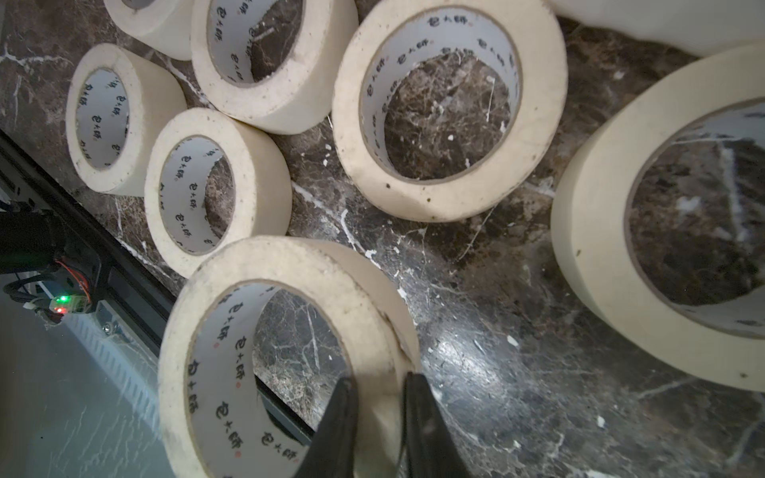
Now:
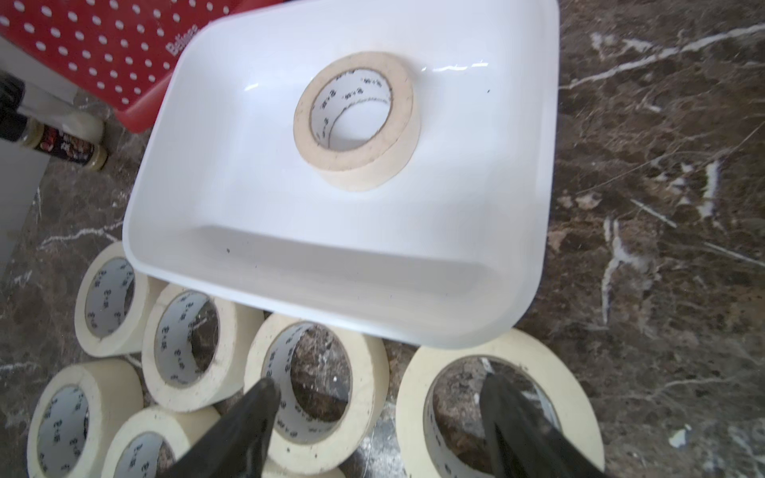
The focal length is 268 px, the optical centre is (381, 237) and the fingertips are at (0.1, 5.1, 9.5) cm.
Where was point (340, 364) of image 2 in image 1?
[463, 119]
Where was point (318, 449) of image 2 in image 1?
[434, 193]
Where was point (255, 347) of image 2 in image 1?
[360, 40]
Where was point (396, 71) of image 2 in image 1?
out of view
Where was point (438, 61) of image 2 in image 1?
out of view
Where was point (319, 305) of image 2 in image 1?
out of view
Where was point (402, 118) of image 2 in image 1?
out of view
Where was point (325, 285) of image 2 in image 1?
out of view
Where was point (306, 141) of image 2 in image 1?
out of view
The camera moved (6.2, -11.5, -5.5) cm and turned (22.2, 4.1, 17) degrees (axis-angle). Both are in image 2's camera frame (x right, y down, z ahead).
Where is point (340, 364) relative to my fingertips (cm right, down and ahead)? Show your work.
In image 1: (463, 119)
Lens distortion: small, but non-square pixels can throw off triangulation
Depth ~ 23.5 cm
Right of the camera ~ -3.6 cm
Down from the camera ~ 10.4 cm
From the fingertips = (right, down, depth) - fingertips = (-3.6, 10.4, 23.5) - (0.1, 5.1, 9.5) = (-3.7, 5.3, 14.0) cm
Would the fingertips close on that exact spot? no
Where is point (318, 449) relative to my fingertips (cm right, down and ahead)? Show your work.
In image 1: (434, 193)
Lens distortion: small, but non-square pixels can throw off triangulation
Depth ~ 18.9 cm
Right of the camera ~ -4.4 cm
Down from the camera ~ 14.0 cm
From the fingertips = (right, down, depth) - fingertips = (-4.4, 14.0, 18.9) - (0.1, 5.1, 9.5) = (-4.5, 8.9, 9.4) cm
Would the fingertips close on that exact spot? no
